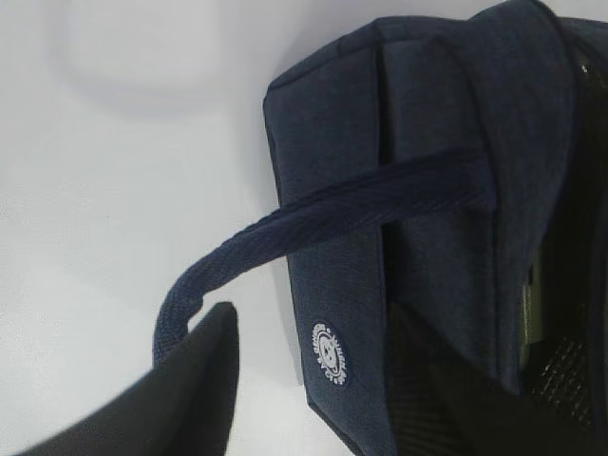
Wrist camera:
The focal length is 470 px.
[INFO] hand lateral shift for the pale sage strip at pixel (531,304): 115 mm to the right
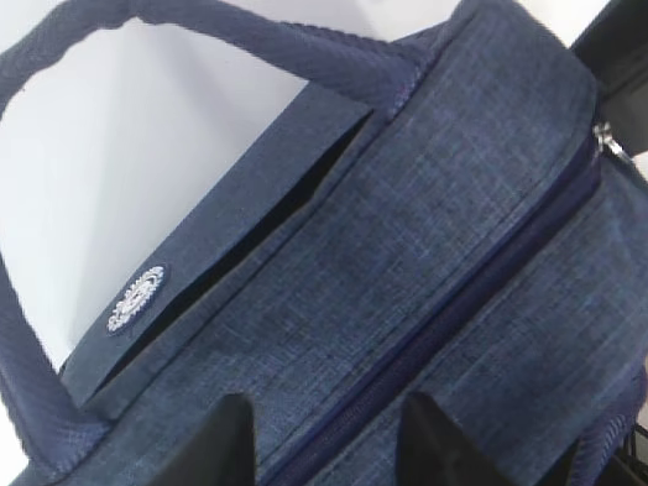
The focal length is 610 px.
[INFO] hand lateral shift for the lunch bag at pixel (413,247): 23 mm to the right
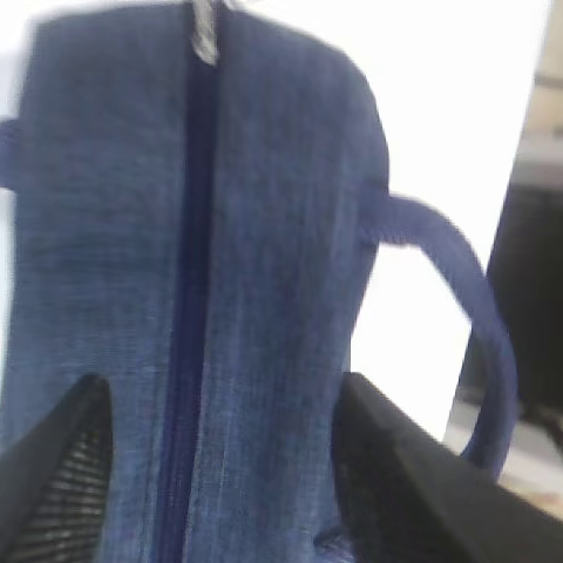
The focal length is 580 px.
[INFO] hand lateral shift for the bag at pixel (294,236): 21 mm to the right
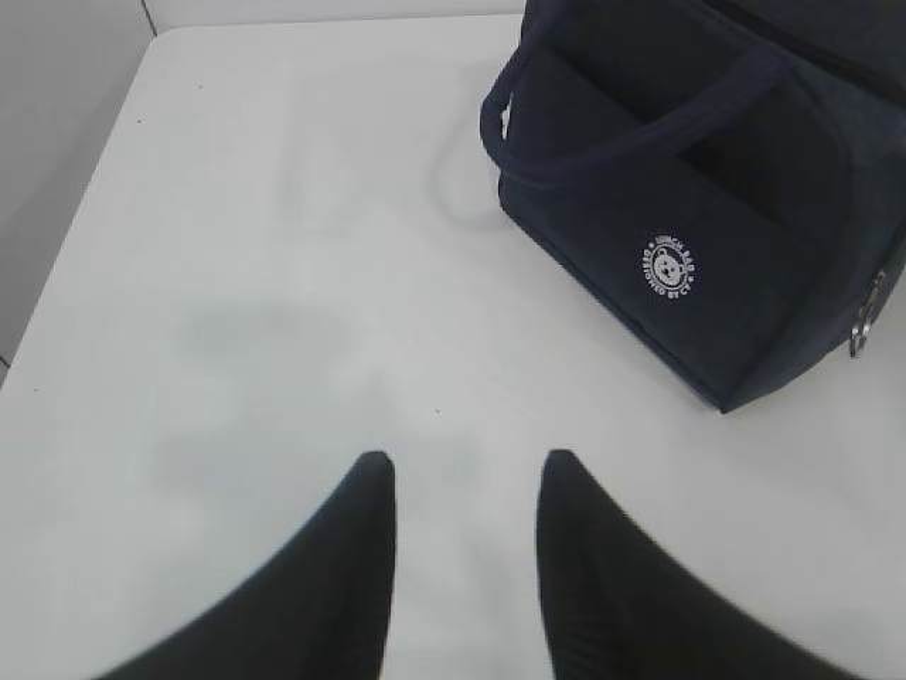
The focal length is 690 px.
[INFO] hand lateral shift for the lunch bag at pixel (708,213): 117 mm to the right
